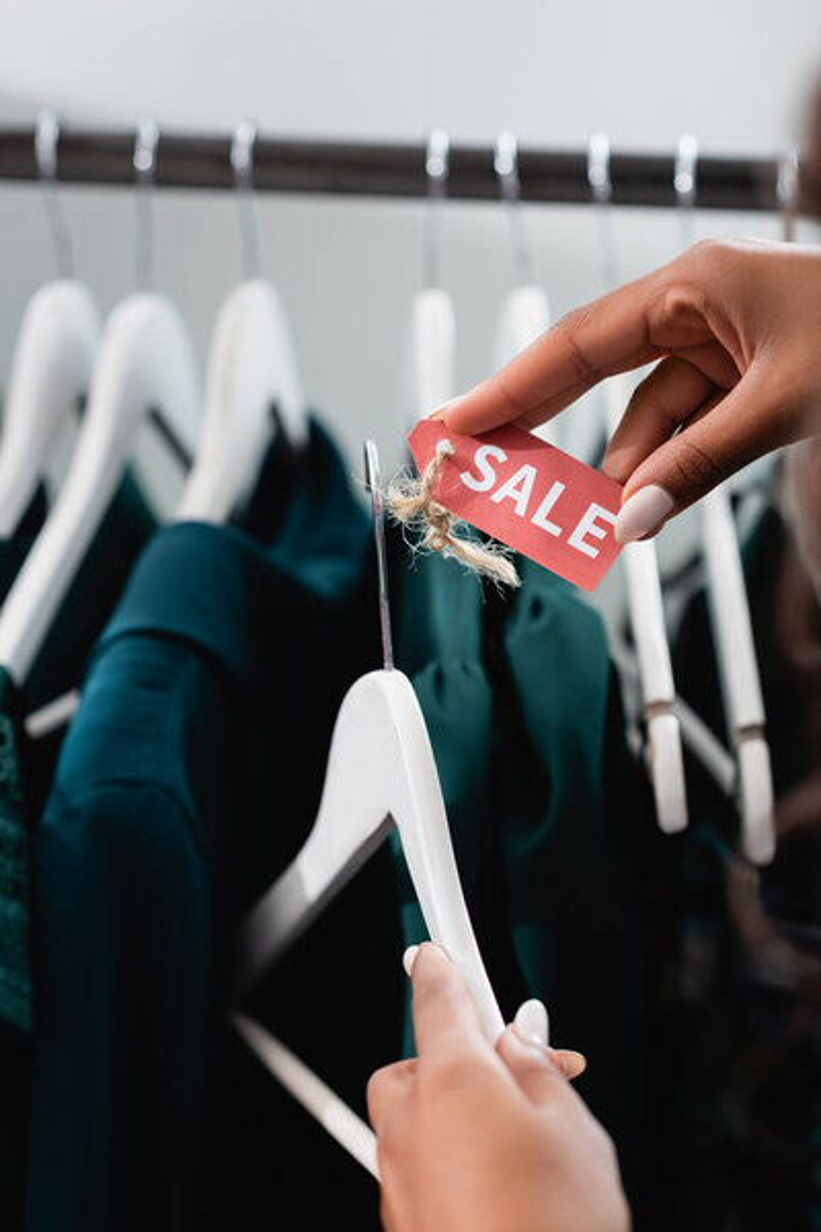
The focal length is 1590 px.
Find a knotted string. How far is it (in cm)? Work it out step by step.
Pixel: (446, 522)
Endpoints: (401, 475), (512, 586)
Size in pixels = √((512 - 401)² + (586 - 475)²) = 157 px
Physical size ≈ 4.6 cm
Depth = focal length · physical size / size in pixels = 1590 · 4.6 / 157 = 46.6 cm
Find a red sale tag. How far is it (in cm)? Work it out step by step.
Pixel: (528, 497)
Endpoints: (413, 430), (618, 551)
Size in pixels = √((618 - 413)² + (551 - 430)²) = 238 px
Physical size ≈ 6.9 cm
Depth = focal length · physical size / size in pixels = 1590 · 6.9 / 238 = 46.1 cm
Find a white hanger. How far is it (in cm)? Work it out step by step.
Pixel: (731, 617)
Endpoints: (682, 142), (762, 863)
Size in pixels = √((762 - 682)² + (863 - 142)²) = 725 px
Physical size ≈ 28.6 cm
Depth = focal length · physical size / size in pixels = 1590 · 28.6 / 725 = 62.7 cm
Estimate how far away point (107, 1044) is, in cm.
54.4
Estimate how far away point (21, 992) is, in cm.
54.2
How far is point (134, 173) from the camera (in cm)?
80.3
